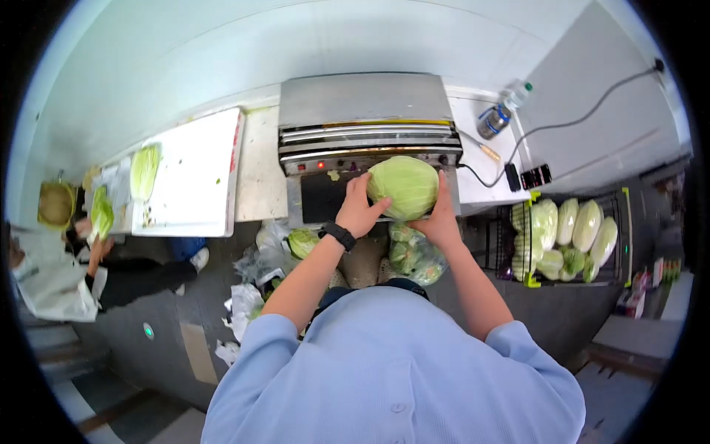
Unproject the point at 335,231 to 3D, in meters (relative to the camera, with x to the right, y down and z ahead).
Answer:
(-0.031, 0.026, 0.398)

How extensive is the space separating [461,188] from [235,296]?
1190mm

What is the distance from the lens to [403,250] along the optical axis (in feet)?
4.389

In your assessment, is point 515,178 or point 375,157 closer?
point 375,157

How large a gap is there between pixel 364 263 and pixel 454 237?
107.1 cm

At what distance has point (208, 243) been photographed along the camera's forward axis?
141.2 centimetres

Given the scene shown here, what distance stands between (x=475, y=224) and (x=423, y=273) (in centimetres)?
51.1

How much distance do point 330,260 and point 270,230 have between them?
3.452 feet

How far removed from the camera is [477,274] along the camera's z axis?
1.234 ft

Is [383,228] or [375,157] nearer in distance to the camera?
[375,157]

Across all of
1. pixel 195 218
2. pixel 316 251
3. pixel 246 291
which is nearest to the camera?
pixel 316 251

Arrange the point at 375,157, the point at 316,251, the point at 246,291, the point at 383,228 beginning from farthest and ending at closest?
the point at 383,228, the point at 246,291, the point at 375,157, the point at 316,251

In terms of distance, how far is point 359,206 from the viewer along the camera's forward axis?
43.3cm

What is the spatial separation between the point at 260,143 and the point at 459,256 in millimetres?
715

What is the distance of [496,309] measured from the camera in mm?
336

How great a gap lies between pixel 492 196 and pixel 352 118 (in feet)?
1.806

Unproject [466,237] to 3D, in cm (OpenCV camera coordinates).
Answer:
(80.7, 15.3, 147.4)

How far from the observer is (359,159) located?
59.0 cm

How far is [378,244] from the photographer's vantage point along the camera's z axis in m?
1.463

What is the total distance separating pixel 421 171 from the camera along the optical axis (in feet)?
1.546

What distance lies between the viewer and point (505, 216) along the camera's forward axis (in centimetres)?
98.1

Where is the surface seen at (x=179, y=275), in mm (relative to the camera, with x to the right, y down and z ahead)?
(-1349, 462, 1339)

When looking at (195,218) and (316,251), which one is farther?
(195,218)
